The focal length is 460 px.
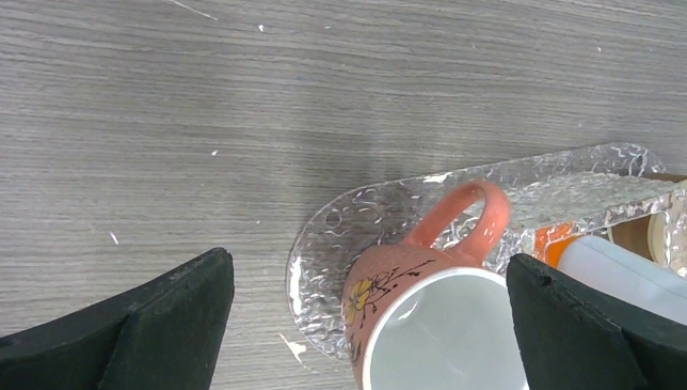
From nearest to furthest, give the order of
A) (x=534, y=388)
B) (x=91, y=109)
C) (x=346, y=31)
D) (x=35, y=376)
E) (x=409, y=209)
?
(x=35, y=376) < (x=534, y=388) < (x=91, y=109) < (x=346, y=31) < (x=409, y=209)

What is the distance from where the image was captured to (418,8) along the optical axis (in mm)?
274

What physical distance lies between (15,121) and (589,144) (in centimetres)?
34.3

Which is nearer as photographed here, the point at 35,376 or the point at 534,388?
the point at 35,376

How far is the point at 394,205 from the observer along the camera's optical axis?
0.29 meters

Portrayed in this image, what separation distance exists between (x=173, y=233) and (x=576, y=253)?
211 mm

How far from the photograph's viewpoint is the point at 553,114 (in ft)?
0.99

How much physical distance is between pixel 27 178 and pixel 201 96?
95 millimetres

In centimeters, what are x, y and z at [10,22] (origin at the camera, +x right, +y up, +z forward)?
(-15.9, 8.2, 23.2)

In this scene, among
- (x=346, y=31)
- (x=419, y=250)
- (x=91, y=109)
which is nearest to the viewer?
(x=419, y=250)

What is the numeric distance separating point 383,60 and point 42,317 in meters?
0.23

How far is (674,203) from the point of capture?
0.23m

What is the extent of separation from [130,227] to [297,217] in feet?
0.29

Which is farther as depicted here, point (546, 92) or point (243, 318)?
point (546, 92)

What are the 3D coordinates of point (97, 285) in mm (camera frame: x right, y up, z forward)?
(-132, -49, 256)

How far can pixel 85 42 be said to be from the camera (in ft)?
0.79

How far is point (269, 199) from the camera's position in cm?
27.0

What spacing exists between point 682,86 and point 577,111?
3.72 inches

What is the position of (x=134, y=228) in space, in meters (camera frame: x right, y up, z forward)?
(-0.112, -0.018, 0.257)

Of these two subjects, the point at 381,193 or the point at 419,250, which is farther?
the point at 381,193

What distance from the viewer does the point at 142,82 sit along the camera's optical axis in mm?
248

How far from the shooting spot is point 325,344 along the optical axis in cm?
28.8

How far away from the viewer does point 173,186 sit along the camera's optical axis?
258 mm
